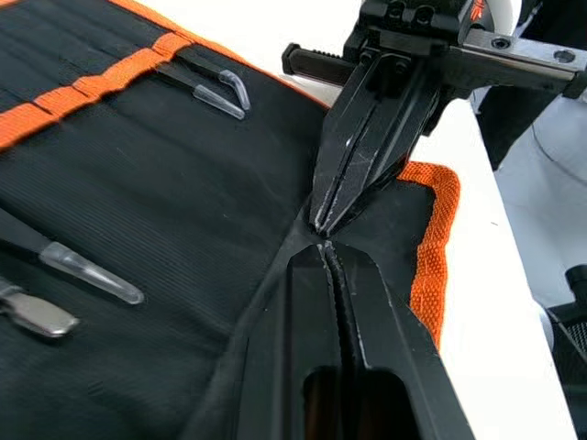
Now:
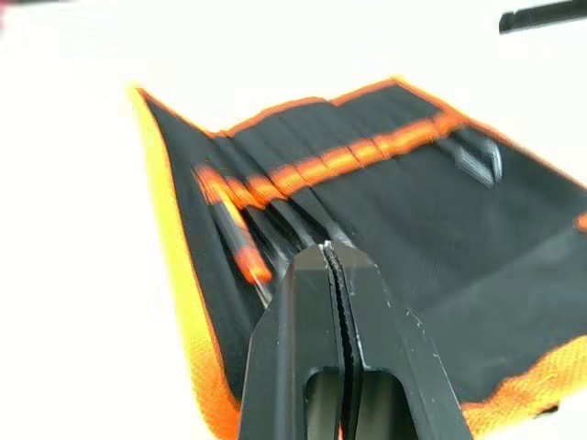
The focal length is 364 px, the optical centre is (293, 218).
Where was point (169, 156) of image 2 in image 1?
out of view
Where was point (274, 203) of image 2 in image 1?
out of view
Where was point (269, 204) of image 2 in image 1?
out of view
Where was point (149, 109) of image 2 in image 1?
out of view
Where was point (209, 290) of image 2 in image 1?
out of view
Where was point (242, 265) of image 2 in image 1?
out of view
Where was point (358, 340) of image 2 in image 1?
on the gripper
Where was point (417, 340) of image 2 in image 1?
on the gripper
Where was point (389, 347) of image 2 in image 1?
on the gripper
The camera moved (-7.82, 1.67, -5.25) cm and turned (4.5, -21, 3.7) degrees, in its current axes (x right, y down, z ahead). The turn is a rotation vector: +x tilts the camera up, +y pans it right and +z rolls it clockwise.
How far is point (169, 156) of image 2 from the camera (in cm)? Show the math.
Match in image 1: out of view, so can't triangulate
Estimated depth ~ 16.5 cm
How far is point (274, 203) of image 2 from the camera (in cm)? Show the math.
Match in image 1: out of view, so can't triangulate
Estimated depth ~ 15.0 cm
